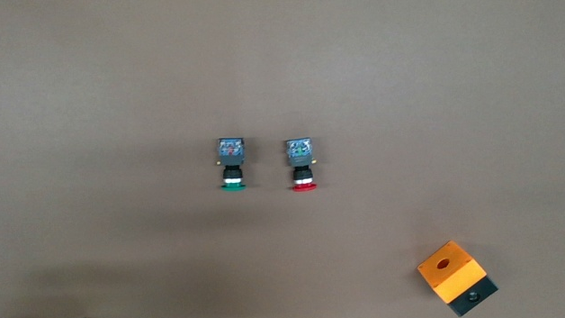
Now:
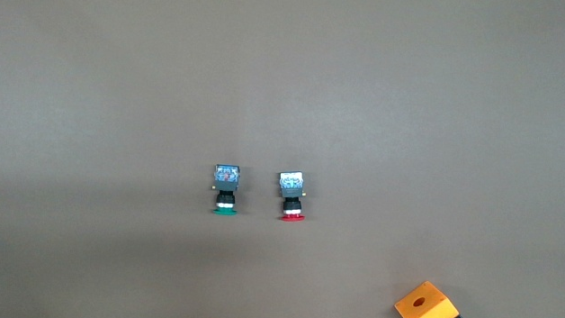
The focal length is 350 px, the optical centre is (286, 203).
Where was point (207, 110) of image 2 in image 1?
[202, 80]
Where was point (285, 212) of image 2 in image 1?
[296, 182]
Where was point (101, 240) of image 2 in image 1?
[114, 226]
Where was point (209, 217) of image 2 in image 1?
[217, 194]
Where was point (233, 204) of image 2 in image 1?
[241, 179]
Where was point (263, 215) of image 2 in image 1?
[273, 187]
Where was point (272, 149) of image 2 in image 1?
[276, 115]
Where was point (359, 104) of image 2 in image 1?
[367, 55]
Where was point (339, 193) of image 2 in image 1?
[352, 156]
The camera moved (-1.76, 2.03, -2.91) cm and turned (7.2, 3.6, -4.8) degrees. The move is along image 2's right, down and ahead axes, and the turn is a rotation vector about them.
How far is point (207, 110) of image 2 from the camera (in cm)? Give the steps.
Same point in image 1: (202, 80)
Lens distortion: small
Without the rotation = (202, 80) rotated by (-7.2, -3.6, 4.8) degrees = (191, 119)
Disparity in x = 191 − 207 = -16 px
Pixels from centre = 191 − 286 = -95 px
Depth = (focal length × move right − pixels from centre × move ahead) / disparity = (350 × (-1.76) − (-95) × (-2.91)) / (-16) = (-616 − 276.45) / (-16) = -892.45 / (-16) = 55.8 cm
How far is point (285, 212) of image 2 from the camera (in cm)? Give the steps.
Same point in image 1: (296, 182)
Lens distortion: small
Without the rotation = (296, 182) rotated by (-7.2, -3.6, 4.8) degrees = (274, 226)
Disparity in y = 226 − 212 = 14 px
Pixels from centre = 226 − 203 = 23 px
Depth = (focal length × move down − pixels from centre × move ahead) / disparity = (350 × 2.03 − 23 × (-2.91)) / 14 = (710.5 − (-66.93)) / 14 = 777.43 / 14 = 55.5 cm
